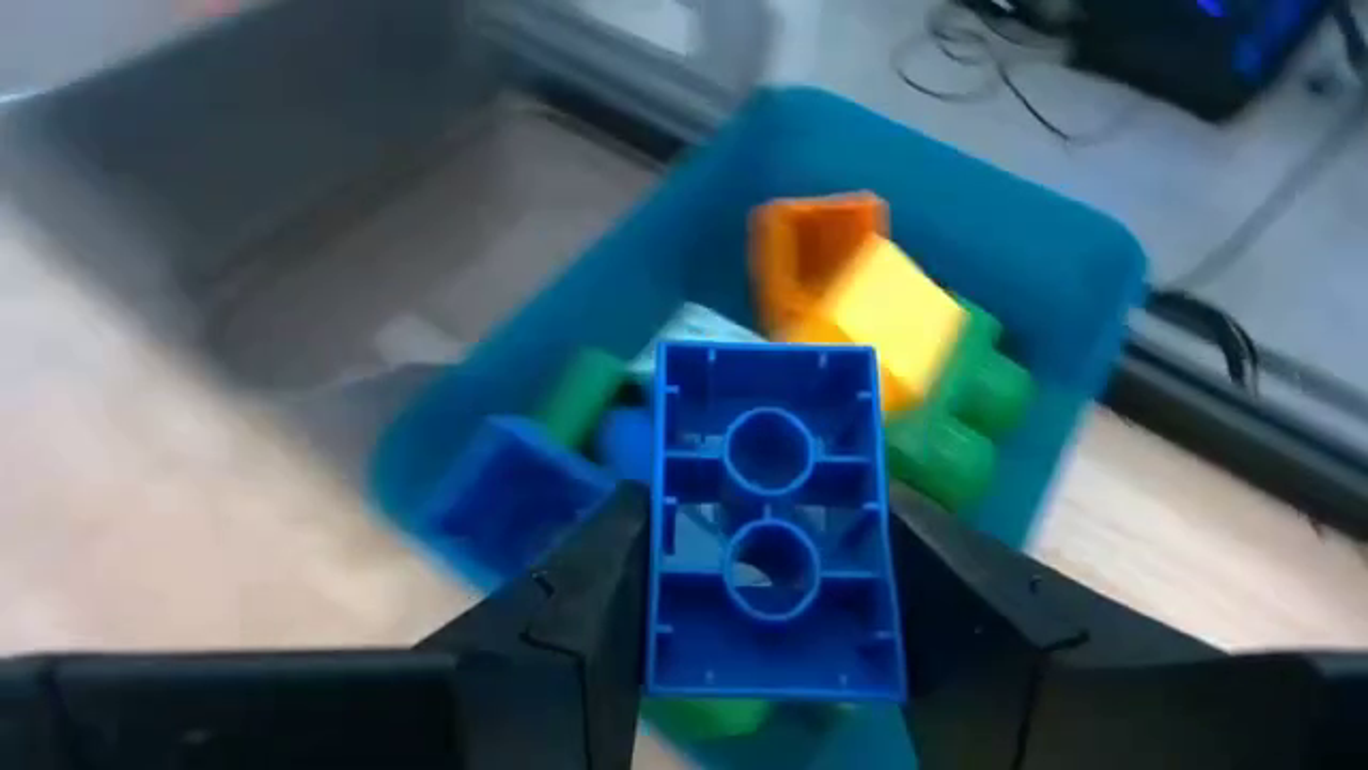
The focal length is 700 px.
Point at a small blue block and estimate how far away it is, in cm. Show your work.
Location: (776, 627)
Edges: (775, 699), (783, 346)
Size in the image = √((783 − 775)² + (699 − 346)²) = 353 px
Real size ≈ 4.7 cm
Distance from the camera = focal length × real size / size in the image = 700 × 4.7 / 353 = 9.3 cm
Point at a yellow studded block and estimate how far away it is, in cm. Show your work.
Location: (885, 309)
Edges: (829, 284), (934, 378)
Size in the image = √((934 − 829)² + (378 − 284)²) = 141 px
Real size ≈ 3.6 cm
Distance from the camera = focal length × real size / size in the image = 700 × 3.6 / 141 = 17.9 cm
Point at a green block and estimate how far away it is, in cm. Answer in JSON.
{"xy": [582, 394], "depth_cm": 18.0}
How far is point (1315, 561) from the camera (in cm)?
21.5
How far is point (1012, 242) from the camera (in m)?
0.21
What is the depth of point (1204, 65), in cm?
173.4
